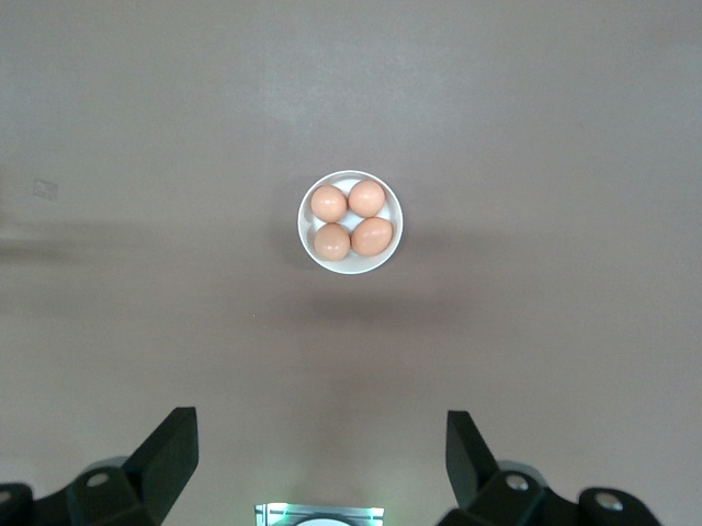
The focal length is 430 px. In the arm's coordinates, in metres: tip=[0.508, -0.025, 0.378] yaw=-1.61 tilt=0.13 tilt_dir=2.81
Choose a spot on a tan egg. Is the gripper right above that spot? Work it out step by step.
Tan egg: pixel (366, 196)
Going straight down, the gripper lands at: (351, 245)
Error right in the image ≈ 0.018 m
Error up in the image ≈ 0.059 m
Image right, in the arm's axes = (cos(yaw), sin(yaw)) = (cos(-1.61), sin(-1.61)) = (-0.039, -0.999)
Image up, in the arm's axes = (-sin(yaw), cos(yaw)) = (0.999, -0.039)
Move = error right × image right + error up × image up = 0.018 × (-0.039, -0.999) + 0.059 × (0.999, -0.039) = (0.058, -0.020) m
New position = tip + move = (0.508, -0.025) + (0.058, -0.020) = (0.566, -0.045) m
Length of the move = √(0.058² + (-0.020)²) = 0.061 m
Lined up (within 0.02 m)? 0.061 ≥ 0.02, so no
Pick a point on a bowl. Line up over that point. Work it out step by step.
Bowl: pixel (354, 263)
Going straight down, the gripper lands at: (351, 245)
Error right in the image ≈ 0.003 m
Error up in the image ≈ -0.021 m
Image right, in the arm's axes = (cos(yaw), sin(yaw)) = (cos(-1.61), sin(-1.61)) = (-0.039, -0.999)
Image up, in the arm's axes = (-sin(yaw), cos(yaw)) = (0.999, -0.039)
Move = error right × image right + error up × image up = 0.003 × (-0.039, -0.999) + (-0.021) × (0.999, -0.039) = (-0.021, -0.002) m
New position = tip + move = (0.508, -0.025) + (-0.021, -0.002) = (0.487, -0.027) m
Length of the move = √((-0.021)² + (-0.002)²) = 0.021 m
Lined up already (within 0.02 m)? 0.021 ≥ 0.02, so no
